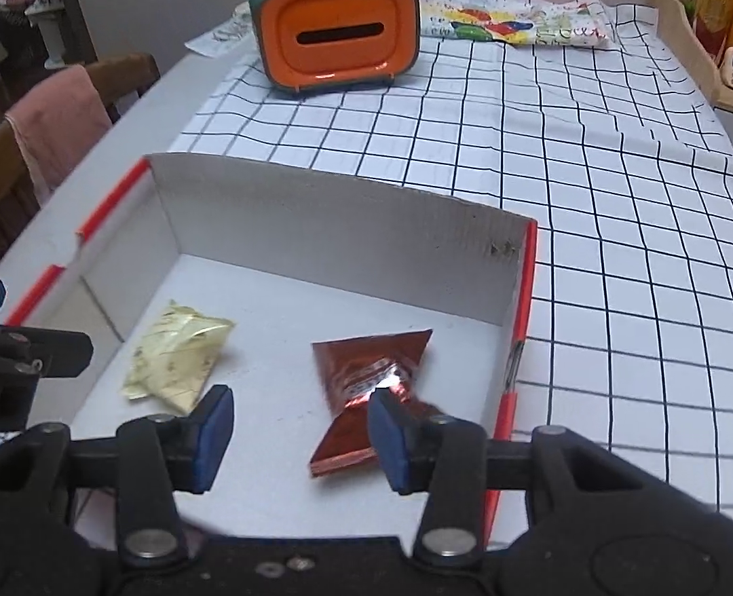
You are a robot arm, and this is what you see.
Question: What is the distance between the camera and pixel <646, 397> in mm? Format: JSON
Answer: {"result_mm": 329}

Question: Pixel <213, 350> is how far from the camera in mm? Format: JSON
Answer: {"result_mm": 339}

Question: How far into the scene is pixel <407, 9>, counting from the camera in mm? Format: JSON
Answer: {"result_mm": 513}

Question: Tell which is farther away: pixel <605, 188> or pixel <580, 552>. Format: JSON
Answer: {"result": "pixel <605, 188>"}

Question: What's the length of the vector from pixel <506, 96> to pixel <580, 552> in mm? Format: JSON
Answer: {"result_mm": 605}

